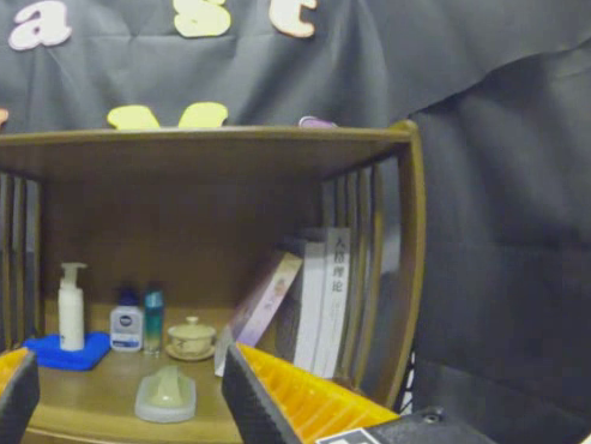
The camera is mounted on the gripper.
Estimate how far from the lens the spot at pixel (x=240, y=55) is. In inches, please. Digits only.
44.7
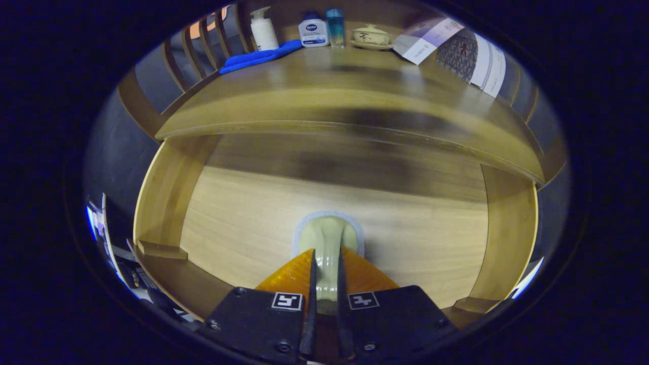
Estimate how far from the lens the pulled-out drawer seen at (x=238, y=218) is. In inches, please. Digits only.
7.4
